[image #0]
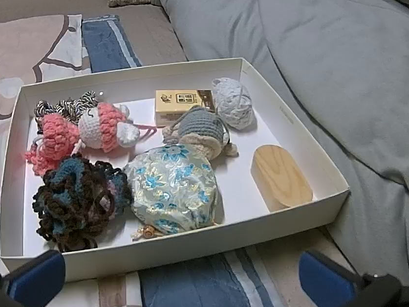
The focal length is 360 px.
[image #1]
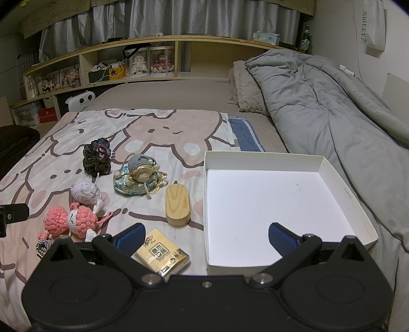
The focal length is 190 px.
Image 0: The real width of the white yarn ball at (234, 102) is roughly 46 millimeters.
